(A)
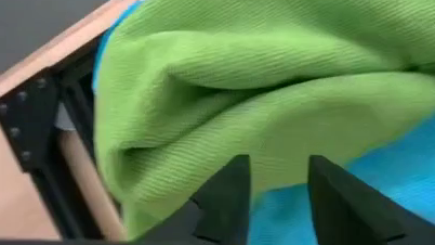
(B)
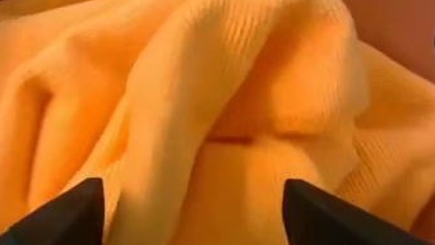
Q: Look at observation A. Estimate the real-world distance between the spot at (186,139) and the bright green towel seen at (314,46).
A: 2.9 inches.
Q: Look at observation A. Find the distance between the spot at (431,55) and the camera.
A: 6.1 inches.
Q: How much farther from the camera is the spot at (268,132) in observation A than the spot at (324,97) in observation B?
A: 0.8 inches.
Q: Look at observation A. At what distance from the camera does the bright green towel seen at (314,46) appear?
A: 6.4 inches.
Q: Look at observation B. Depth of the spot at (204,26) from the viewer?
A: 4.8 inches.
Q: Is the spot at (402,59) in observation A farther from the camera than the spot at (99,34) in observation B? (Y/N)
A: Y.
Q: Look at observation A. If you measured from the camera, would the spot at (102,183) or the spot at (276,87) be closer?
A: The spot at (276,87).
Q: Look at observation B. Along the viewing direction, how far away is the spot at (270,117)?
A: 5.6 inches.
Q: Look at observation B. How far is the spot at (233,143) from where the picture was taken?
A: 5.7 inches.
